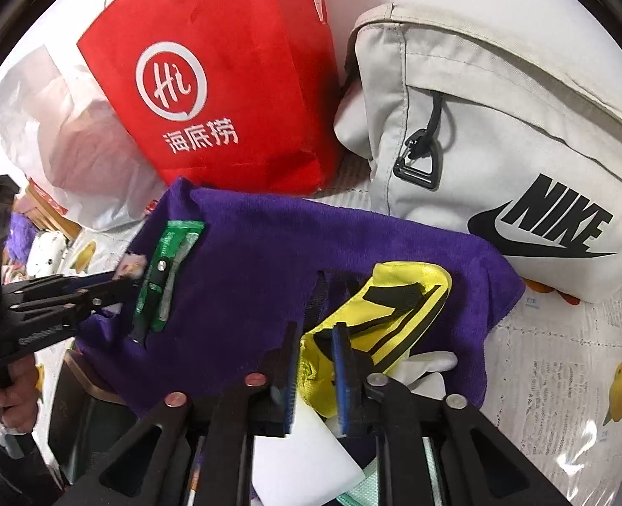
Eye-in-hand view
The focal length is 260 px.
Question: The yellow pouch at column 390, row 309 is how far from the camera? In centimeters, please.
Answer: 14.0

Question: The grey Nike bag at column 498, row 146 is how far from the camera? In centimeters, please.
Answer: 11.3

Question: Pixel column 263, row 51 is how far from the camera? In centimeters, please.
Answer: 13.8

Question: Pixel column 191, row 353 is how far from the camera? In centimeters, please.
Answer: 18.8

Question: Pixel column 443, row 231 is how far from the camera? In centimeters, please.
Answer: 17.0

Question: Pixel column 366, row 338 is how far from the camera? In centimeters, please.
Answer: 12.5

